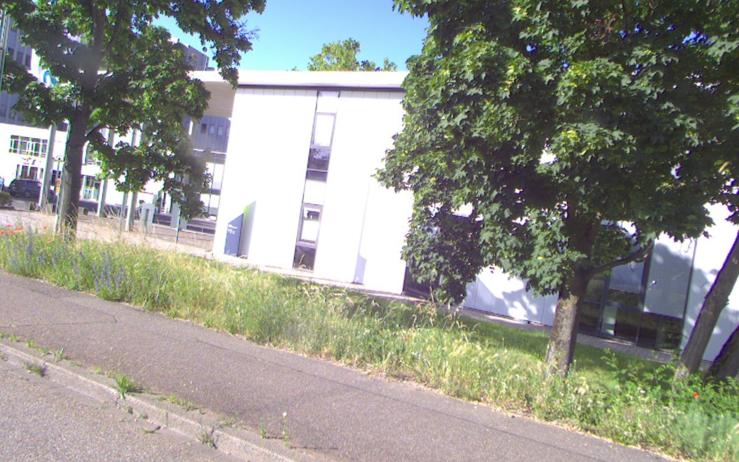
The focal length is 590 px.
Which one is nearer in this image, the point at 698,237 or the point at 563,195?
the point at 698,237

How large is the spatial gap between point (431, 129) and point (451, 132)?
16.2 inches

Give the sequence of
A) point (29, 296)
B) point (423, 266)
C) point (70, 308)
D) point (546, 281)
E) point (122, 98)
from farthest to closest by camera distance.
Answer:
point (122, 98)
point (423, 266)
point (546, 281)
point (29, 296)
point (70, 308)

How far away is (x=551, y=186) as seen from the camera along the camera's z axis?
25.5 feet

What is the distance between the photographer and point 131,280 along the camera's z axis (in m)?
8.94

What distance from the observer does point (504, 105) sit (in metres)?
5.84

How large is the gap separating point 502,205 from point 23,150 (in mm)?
86159

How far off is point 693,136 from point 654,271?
48.6ft

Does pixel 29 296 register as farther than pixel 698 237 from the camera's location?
Yes

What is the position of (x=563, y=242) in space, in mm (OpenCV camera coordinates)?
(2764, 155, 8614)

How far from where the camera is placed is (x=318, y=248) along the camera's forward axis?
82.6 ft

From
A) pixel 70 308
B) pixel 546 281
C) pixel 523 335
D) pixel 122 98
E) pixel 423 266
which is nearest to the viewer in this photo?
pixel 70 308

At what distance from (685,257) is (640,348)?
303cm

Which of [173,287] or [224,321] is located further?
[173,287]

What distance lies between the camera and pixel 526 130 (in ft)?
22.5

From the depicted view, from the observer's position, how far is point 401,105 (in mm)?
6552

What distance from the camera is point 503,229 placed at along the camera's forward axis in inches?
292

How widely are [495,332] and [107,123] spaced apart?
1179 centimetres

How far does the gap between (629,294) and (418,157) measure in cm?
1552

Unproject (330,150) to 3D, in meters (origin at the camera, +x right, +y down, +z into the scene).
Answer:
(-1.68, -3.28, 25.29)

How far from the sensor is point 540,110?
19.5 ft

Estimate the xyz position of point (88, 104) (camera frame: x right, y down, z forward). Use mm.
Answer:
(-6873, -2973, 14247)

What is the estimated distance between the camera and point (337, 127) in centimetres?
2514
